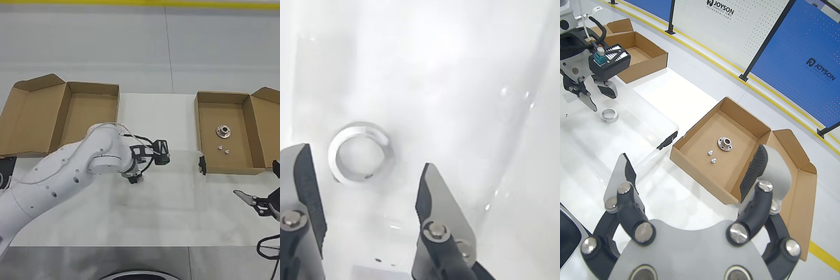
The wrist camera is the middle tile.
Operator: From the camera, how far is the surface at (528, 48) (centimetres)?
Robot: around 19.7 centimetres
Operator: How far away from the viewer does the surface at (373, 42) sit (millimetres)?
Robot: around 176 millimetres
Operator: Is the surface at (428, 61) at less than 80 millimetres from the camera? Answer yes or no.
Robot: no
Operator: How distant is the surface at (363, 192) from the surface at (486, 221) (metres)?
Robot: around 0.108 metres
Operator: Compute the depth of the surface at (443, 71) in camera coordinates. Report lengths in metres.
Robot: around 0.190 metres
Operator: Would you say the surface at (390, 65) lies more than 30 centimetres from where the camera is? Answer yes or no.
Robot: no
